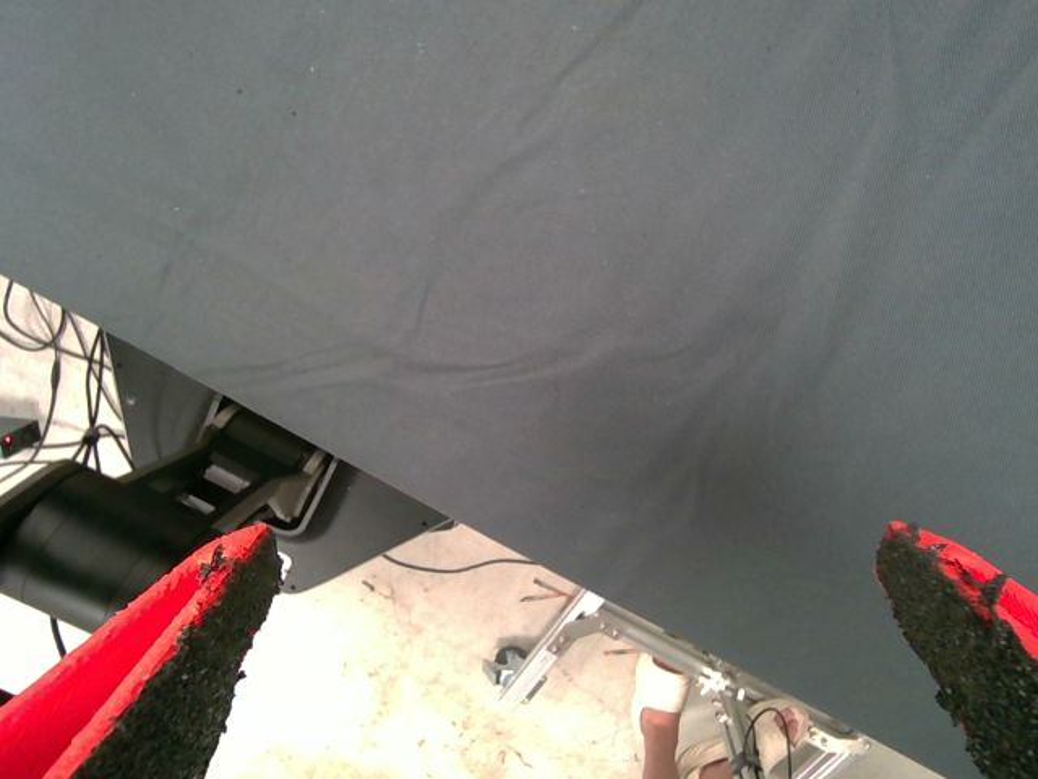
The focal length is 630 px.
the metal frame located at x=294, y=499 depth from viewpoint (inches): 36.9
